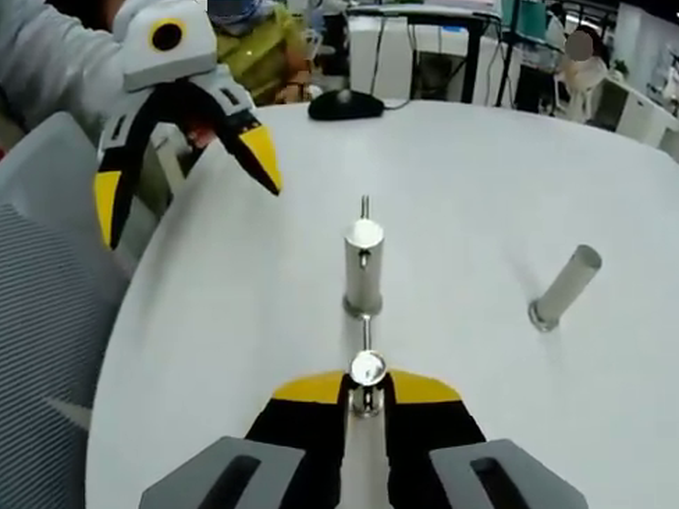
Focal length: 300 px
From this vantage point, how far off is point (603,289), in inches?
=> 6.9
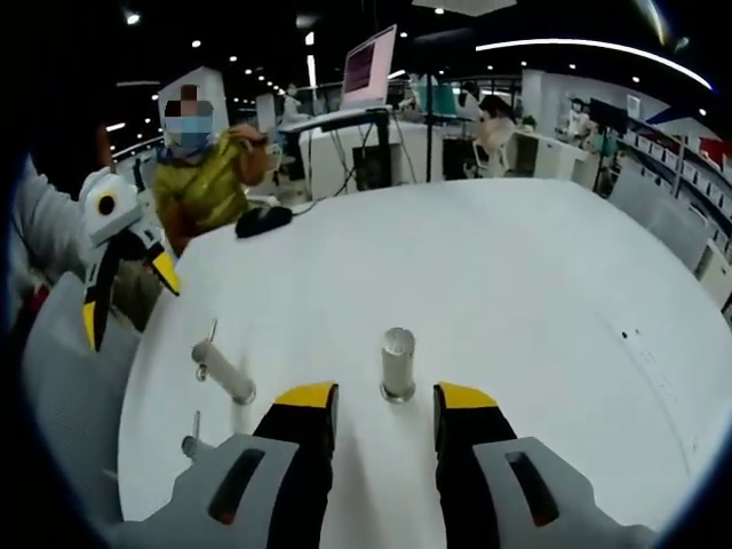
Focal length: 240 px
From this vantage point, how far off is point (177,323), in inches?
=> 8.9
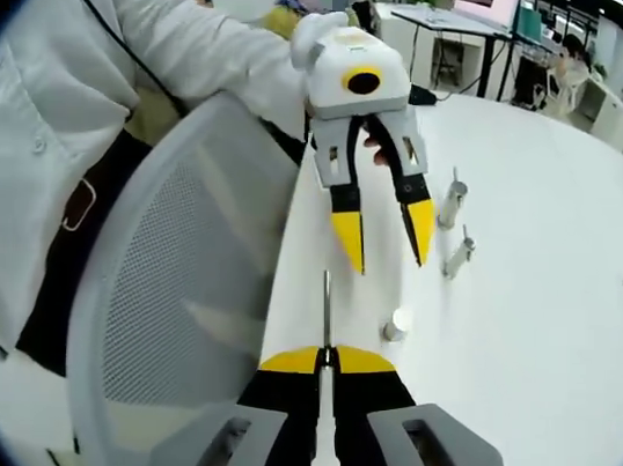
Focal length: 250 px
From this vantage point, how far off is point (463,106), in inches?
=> 15.8
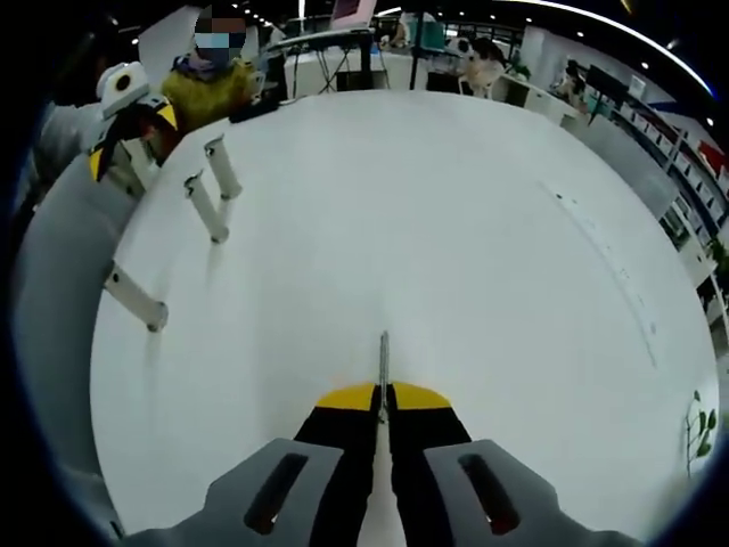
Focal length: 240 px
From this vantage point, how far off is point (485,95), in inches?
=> 59.9
